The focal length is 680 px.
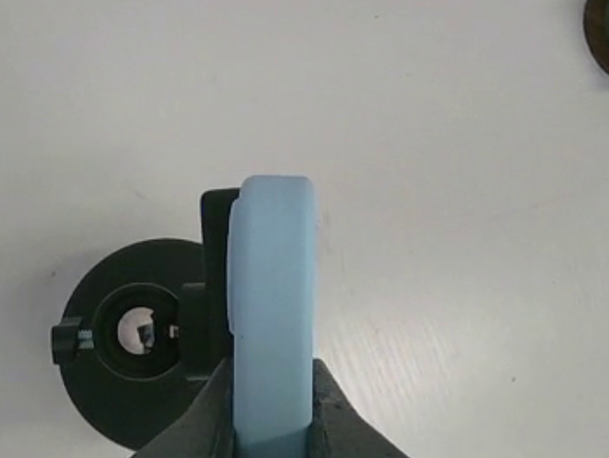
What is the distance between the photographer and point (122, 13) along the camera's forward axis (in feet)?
1.49

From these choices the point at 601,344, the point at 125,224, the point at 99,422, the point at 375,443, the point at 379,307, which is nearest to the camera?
the point at 375,443

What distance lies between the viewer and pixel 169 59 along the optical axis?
0.46 m

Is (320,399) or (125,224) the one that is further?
(125,224)

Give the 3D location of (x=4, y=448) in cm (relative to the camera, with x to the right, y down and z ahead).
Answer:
(-17.6, 12.8, 38.2)

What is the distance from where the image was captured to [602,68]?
1.768 feet

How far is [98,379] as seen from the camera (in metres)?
0.34

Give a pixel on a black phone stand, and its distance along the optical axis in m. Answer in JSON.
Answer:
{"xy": [130, 346], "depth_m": 0.342}

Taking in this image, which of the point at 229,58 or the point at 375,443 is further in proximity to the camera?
the point at 229,58

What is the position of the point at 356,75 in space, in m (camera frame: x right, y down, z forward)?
(0.036, -0.106, 0.487)

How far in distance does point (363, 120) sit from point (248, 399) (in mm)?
392

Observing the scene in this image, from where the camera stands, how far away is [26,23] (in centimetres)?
43.7

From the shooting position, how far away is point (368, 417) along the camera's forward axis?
17.33 inches

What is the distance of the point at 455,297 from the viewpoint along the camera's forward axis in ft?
1.55

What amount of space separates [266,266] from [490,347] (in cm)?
39.3

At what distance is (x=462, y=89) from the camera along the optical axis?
1.661ft

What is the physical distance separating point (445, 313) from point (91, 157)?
255 mm

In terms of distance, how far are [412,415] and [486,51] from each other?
0.27 m
